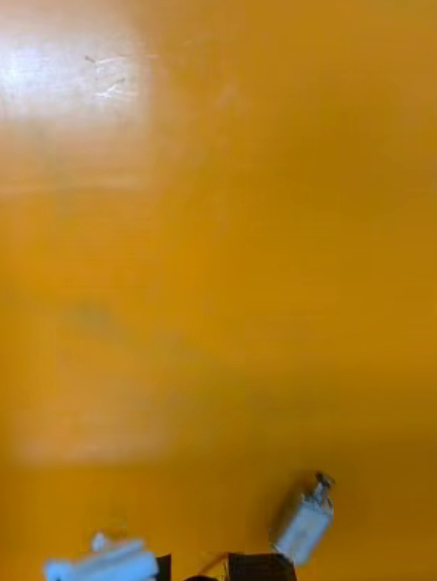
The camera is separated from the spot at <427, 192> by 154 mm.
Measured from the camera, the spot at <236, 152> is 149 mm away.
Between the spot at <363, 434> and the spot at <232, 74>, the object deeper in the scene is the spot at <363, 434>.
